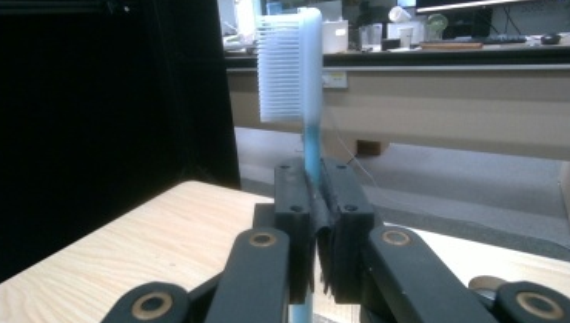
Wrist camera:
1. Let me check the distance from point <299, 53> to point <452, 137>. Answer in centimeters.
Estimated: 154.1 centimeters.
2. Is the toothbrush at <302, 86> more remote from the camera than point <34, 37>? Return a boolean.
False
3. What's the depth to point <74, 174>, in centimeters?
Approximately 126.2 centimeters.
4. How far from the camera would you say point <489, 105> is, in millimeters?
Looks like 1326 millimeters.
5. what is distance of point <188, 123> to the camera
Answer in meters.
Depth: 1.523 meters.
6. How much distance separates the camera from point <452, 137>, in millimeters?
It's about 1454 millimeters away.
